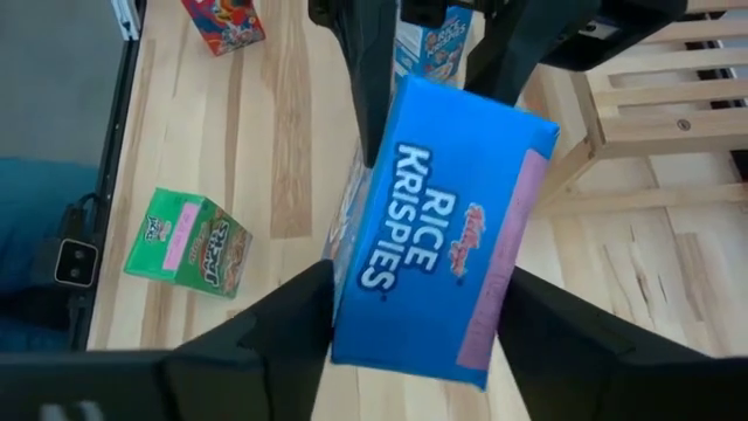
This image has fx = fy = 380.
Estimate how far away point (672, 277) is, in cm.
39.5
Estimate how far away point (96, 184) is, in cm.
44.4
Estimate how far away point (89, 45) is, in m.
1.609
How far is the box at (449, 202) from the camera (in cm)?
8.9
